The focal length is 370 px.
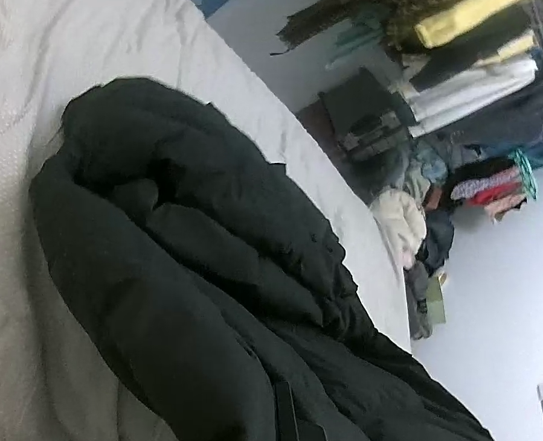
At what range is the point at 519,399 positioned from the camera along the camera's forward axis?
1535mm

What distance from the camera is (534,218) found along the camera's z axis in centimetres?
210.9

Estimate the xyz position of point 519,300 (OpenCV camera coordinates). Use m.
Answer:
(1.528, 0.408, 1.874)

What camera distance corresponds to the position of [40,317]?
0.869 feet

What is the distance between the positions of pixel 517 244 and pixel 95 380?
8.349 feet

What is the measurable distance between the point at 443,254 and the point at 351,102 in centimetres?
115.7

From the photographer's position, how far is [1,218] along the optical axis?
0.855 ft

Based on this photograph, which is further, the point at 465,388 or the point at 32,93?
the point at 465,388

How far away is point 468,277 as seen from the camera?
217.7 cm

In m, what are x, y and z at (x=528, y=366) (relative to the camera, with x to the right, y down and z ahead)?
(1.472, 0.739, 1.614)

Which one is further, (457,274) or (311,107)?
(311,107)

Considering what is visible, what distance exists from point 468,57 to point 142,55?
131.9 centimetres

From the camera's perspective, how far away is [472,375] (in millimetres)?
1791

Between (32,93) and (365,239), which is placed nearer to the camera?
(32,93)

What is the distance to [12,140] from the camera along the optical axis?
29.0 centimetres

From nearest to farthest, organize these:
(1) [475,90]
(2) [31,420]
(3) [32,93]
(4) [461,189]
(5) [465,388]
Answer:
(2) [31,420] → (3) [32,93] → (1) [475,90] → (5) [465,388] → (4) [461,189]

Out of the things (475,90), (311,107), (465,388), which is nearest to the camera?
(475,90)

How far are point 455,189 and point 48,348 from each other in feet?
7.361

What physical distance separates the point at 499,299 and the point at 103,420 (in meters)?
2.326

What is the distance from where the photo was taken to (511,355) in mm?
1716

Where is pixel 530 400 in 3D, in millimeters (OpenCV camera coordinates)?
(1443, 894, 1493)

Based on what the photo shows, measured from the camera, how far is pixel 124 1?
24.47 inches

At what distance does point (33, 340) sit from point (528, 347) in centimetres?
228.5
